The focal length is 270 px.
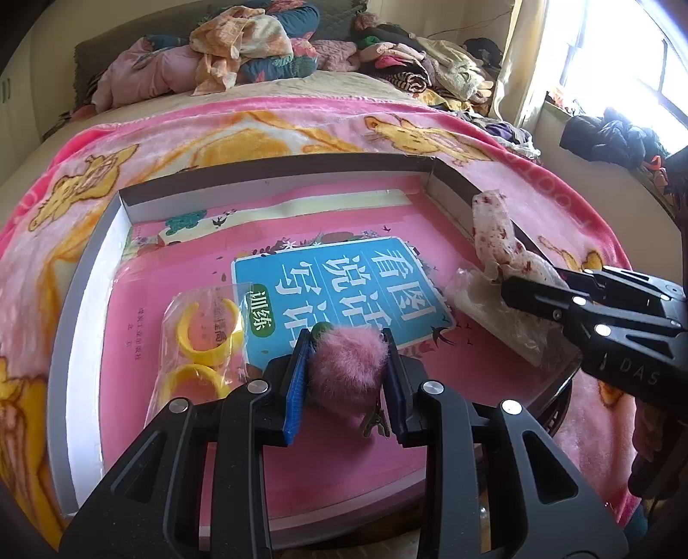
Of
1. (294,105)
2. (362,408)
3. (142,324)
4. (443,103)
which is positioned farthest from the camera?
(443,103)

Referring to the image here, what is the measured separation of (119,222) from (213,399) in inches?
6.35

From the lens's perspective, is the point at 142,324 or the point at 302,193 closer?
the point at 142,324

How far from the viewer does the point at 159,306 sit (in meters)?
0.131

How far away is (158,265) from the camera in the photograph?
150mm

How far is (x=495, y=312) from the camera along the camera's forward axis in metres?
0.132

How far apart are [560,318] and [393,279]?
0.340ft

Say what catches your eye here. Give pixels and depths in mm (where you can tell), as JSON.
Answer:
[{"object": "fluffy pink pom-pom clip", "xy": [346, 372], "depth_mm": 90}, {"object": "clear bag", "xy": [202, 344]}, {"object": "clear plastic packet", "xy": [495, 310]}, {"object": "shallow grey box", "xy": [275, 172], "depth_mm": 202}, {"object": "small metal clasp", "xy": [373, 421], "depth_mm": 99}, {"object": "blue title panel", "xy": [340, 288], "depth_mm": 154}]

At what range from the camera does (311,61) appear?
32.05 inches

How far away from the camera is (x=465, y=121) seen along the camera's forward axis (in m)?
0.500

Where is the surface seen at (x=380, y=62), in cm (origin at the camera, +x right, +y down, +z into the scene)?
(21.1, -118.8, 112.8)

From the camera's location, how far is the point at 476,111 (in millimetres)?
1279

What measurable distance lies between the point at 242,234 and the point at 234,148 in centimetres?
18.3

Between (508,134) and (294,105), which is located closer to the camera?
(294,105)

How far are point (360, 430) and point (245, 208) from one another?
0.177m

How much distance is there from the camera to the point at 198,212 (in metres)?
0.191

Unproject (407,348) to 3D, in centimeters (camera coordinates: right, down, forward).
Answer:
(3.5, 4.0, 13.6)

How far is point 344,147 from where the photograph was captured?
1.085ft
